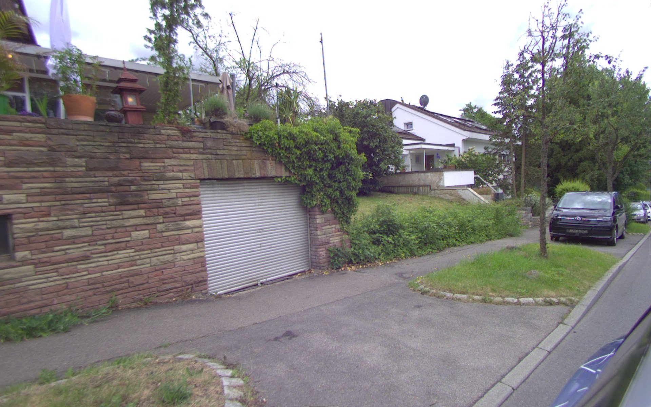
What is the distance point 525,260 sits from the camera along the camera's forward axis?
654 cm

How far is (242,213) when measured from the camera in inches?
247

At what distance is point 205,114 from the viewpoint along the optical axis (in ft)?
20.3

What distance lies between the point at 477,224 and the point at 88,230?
1208cm

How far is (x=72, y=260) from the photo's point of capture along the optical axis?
433cm

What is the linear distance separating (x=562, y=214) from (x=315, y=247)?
10118 millimetres

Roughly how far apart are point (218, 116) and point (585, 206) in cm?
1282

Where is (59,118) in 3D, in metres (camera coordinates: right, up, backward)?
(-3.79, 1.14, -4.88)

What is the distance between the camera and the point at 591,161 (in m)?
28.6

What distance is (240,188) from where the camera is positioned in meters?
6.27

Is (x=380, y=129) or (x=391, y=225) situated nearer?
(x=391, y=225)

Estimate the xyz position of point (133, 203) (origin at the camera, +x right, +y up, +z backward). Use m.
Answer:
(-2.69, -0.05, -4.82)

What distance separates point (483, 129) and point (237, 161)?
25.6 m

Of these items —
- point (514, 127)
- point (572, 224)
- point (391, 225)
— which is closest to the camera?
point (391, 225)

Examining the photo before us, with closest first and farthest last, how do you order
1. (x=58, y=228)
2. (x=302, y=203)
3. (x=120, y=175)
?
(x=58, y=228) → (x=120, y=175) → (x=302, y=203)

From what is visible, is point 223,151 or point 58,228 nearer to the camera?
point 58,228

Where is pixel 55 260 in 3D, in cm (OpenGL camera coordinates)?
(-330, -74, -419)

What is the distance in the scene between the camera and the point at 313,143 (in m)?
6.88

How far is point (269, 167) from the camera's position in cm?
644

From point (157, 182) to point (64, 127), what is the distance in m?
1.29

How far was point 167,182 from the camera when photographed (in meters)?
5.17

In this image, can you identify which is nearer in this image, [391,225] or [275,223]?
[275,223]

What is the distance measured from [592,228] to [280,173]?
11.1 metres
